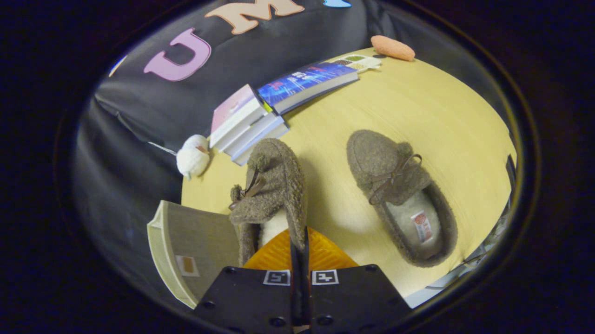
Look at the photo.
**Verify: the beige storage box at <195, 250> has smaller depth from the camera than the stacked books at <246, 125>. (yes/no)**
Yes

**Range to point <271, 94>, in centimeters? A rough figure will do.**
35 cm

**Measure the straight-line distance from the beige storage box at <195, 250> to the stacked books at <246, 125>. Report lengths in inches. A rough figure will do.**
12 in

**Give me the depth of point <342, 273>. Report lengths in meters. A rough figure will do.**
0.06 m

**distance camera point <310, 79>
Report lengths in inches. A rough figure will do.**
13 in

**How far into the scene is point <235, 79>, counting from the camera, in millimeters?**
517 mm

